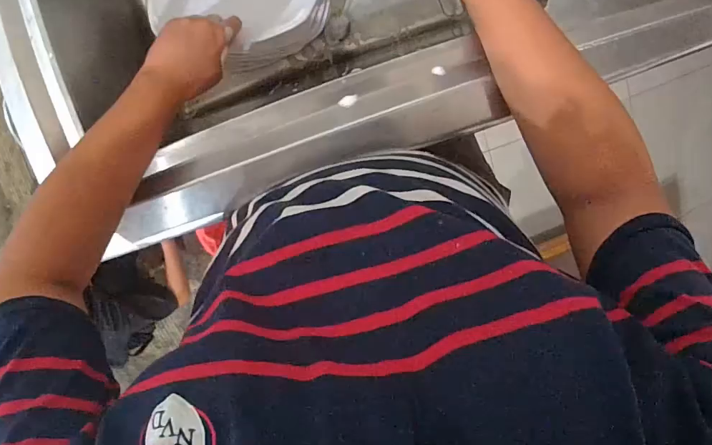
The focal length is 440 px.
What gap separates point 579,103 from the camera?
11.95 inches

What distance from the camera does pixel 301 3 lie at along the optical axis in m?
0.50

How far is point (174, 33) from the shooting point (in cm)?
39.7

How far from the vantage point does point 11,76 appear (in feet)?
1.12

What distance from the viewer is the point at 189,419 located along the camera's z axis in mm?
183

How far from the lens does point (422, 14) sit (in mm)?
630
